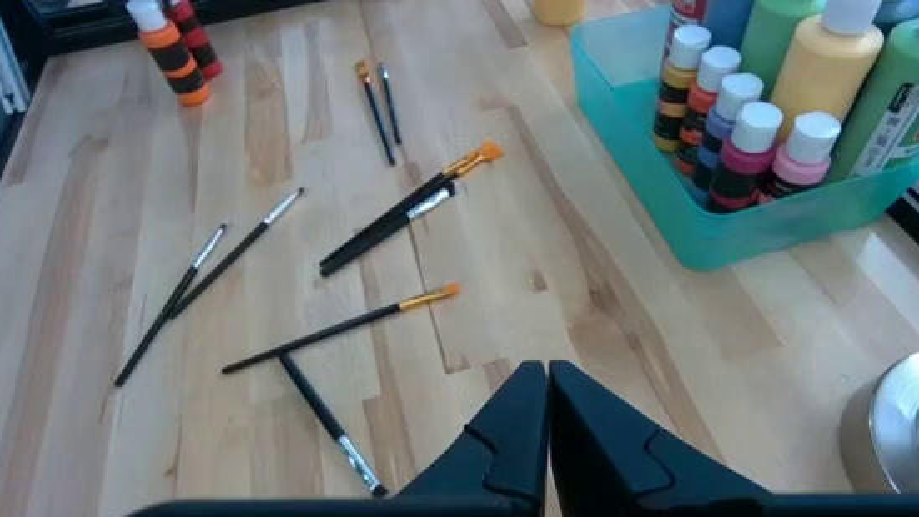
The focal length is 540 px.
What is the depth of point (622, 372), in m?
0.35
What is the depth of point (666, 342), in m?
0.36
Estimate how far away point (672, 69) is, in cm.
40.8
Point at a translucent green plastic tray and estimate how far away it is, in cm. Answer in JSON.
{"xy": [714, 240], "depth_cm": 36.2}
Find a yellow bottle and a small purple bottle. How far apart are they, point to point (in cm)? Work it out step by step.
Yellow bottle: at (836, 42), depth ≈ 31.6 cm
Small purple bottle: at (739, 85), depth ≈ 35.9 cm
Offset in the image plane ≈ 4.0 cm
Depth offset = 35.9 - 31.6 = 4.3 cm
Straight-line distance = √(offset in the image plane² + depth offset²) = √(4.0² + 4.3²) = 5.9 cm
